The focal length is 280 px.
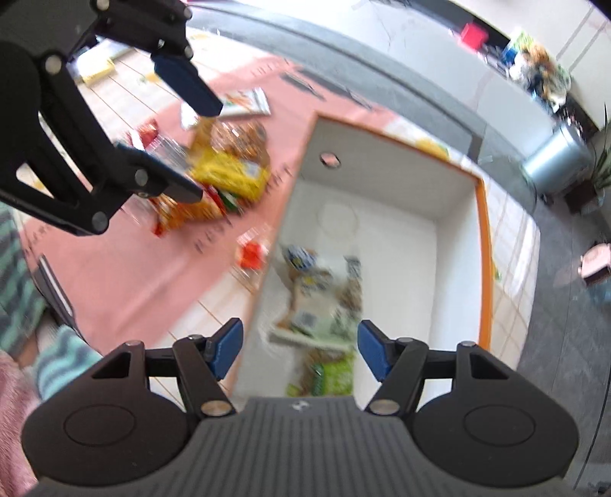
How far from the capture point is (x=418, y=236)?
1.215ft

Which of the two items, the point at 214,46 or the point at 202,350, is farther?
the point at 214,46

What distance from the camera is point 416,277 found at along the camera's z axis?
0.35 meters

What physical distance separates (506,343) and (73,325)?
601mm

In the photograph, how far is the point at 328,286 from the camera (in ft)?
0.91

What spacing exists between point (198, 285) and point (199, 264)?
0.079 feet

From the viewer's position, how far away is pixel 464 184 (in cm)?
30.0

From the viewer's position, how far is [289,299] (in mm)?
311

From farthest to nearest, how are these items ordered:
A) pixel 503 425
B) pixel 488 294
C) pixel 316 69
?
pixel 316 69, pixel 488 294, pixel 503 425

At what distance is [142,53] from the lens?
1.492 feet

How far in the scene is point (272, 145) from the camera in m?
0.39

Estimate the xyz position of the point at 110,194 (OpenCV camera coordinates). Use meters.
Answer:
(-0.082, -0.027, 0.101)

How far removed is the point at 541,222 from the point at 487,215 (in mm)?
1260

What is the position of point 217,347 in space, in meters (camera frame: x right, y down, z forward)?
(-0.030, 0.032, 0.095)

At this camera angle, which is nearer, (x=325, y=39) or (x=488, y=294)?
(x=488, y=294)

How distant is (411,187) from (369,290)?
14.0 cm

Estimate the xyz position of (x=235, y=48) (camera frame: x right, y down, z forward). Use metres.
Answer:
(-0.144, -0.453, 0.487)

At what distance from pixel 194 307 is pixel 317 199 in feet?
0.67

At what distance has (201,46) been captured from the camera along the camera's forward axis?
1.575 ft

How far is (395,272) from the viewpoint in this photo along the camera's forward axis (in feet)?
1.14

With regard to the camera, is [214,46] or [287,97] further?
[214,46]

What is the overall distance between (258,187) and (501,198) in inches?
17.77

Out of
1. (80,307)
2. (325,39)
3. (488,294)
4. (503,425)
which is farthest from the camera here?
(325,39)
